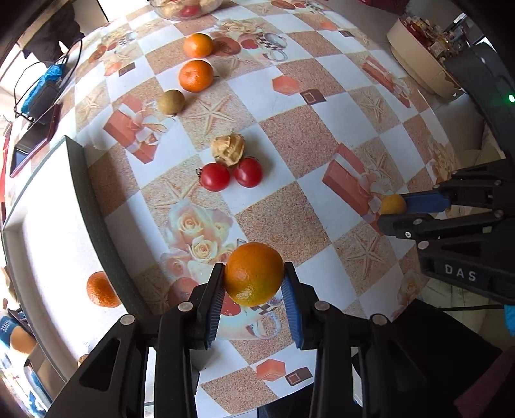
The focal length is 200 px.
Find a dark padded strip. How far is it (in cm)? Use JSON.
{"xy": [93, 222], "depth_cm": 13.5}
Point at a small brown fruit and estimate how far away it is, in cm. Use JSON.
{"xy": [171, 102], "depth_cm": 14.8}
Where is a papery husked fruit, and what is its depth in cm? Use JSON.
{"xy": [228, 150], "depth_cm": 14.4}
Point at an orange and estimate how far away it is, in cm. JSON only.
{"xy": [101, 289], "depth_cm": 11.9}
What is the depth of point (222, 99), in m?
0.173
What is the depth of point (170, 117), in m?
0.168
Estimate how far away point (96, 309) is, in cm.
14.4
